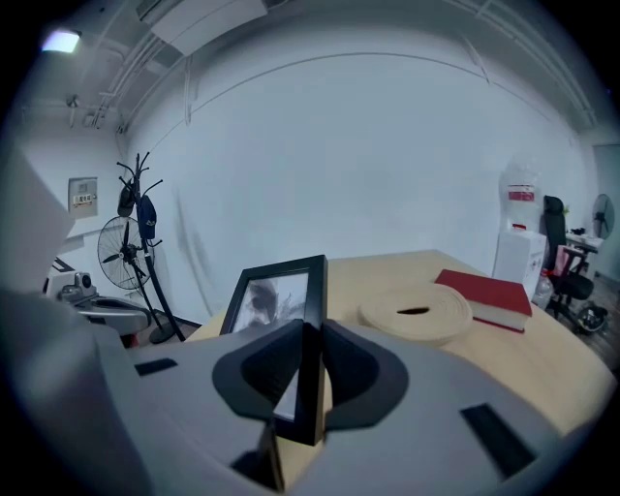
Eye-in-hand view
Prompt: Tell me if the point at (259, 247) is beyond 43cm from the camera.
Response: yes

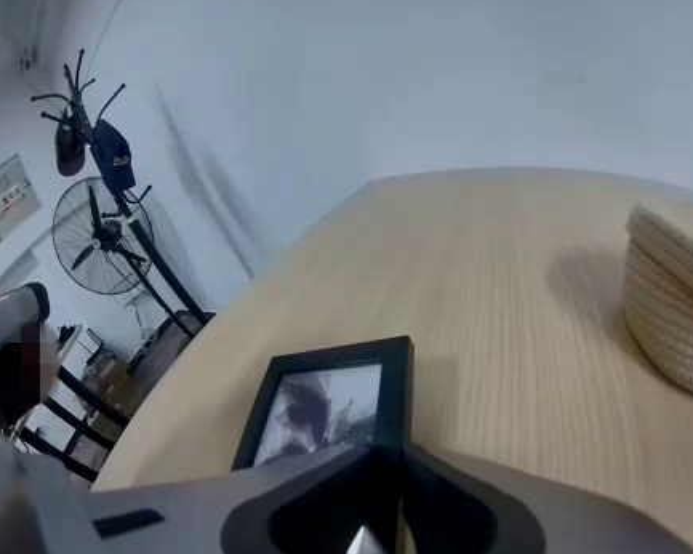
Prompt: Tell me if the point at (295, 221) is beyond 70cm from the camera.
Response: yes

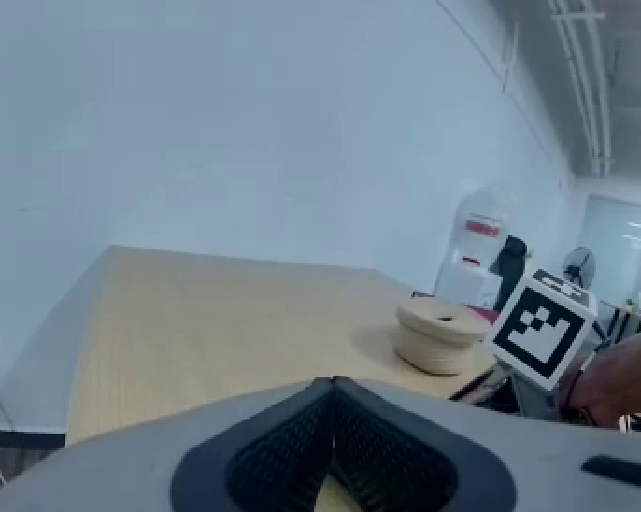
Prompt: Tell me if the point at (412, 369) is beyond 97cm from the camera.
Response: no

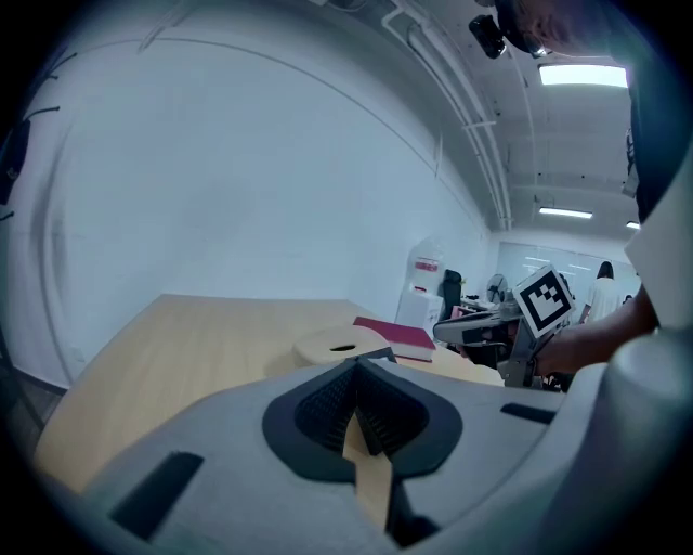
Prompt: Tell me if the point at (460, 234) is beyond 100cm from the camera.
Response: yes

